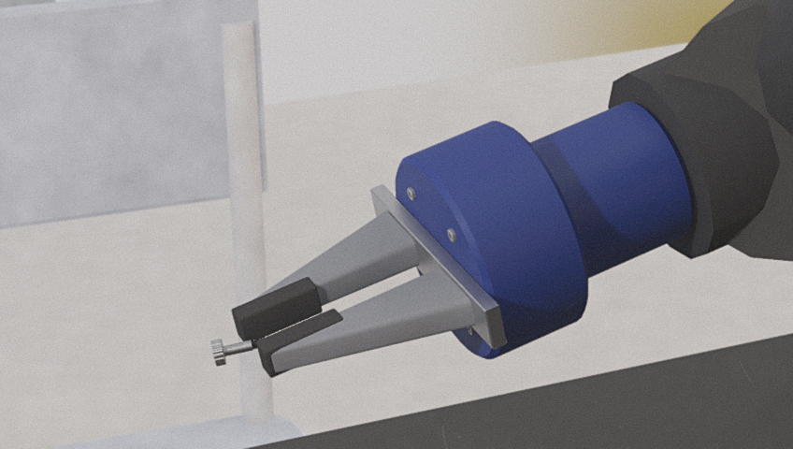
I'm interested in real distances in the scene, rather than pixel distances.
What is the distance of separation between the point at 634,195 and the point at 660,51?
4.61m

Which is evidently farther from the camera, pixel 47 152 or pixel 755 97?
pixel 47 152

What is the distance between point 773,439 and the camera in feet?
3.82

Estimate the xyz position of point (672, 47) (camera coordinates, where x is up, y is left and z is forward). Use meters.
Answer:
(0.419, -0.653, 5.449)

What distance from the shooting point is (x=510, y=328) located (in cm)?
83.3

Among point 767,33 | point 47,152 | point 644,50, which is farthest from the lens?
point 644,50

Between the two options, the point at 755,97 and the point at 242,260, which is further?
the point at 242,260

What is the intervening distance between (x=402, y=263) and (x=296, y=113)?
162.11 inches

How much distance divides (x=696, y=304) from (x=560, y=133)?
2.87m

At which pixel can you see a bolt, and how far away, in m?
(230, 350), 0.833 m

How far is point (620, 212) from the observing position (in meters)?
0.85

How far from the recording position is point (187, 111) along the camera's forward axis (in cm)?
195.4

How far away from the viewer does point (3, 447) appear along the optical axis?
10.561ft

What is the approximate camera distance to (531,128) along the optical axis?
4778mm

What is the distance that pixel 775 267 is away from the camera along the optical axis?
385.5 cm

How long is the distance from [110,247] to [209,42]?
2.19m

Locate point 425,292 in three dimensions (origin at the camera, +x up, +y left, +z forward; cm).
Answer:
(-2.4, -1.0, 83.2)

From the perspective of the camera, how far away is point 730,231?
865mm
